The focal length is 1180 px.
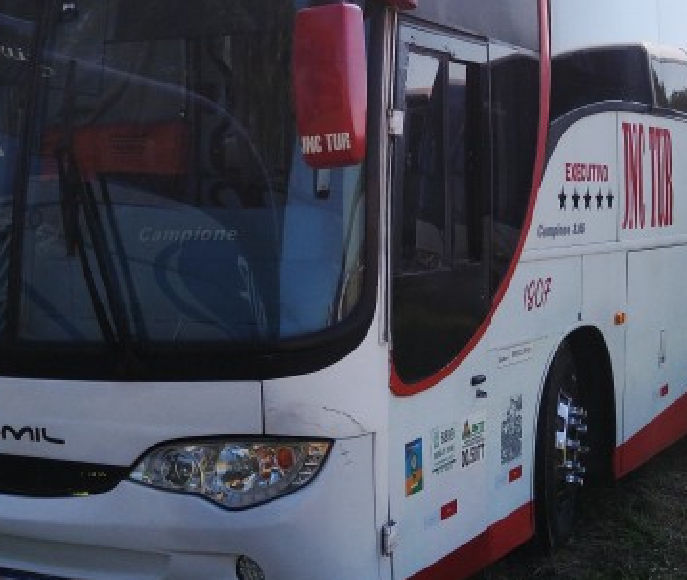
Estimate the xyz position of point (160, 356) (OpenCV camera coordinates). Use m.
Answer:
(-0.62, 0.22, 3.99)

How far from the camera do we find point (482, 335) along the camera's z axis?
4.88m

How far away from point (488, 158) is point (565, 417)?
166cm

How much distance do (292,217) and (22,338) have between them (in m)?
1.09

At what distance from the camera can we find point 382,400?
4070 millimetres

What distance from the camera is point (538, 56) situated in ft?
17.7

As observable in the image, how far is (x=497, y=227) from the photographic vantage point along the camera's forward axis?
5.00 metres

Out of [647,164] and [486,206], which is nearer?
[486,206]

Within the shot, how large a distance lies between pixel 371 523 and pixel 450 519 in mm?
668

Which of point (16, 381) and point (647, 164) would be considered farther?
point (647, 164)

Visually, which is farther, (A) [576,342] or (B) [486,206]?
(A) [576,342]

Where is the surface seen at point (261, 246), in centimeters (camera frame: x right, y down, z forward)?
(-27, -14, 395)

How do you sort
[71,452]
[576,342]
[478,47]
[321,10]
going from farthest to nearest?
[576,342] → [478,47] → [71,452] → [321,10]

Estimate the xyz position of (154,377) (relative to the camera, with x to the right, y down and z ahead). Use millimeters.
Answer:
(-637, 294, 3986)

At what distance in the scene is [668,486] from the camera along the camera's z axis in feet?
24.5

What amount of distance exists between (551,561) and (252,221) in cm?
276

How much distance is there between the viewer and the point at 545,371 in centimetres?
561

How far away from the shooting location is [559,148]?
18.3 ft

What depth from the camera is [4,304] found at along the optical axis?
4.24 meters

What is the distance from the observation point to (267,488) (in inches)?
156

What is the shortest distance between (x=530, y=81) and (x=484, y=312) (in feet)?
3.76

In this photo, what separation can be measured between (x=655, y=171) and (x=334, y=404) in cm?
378

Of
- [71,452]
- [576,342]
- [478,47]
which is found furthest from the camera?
[576,342]
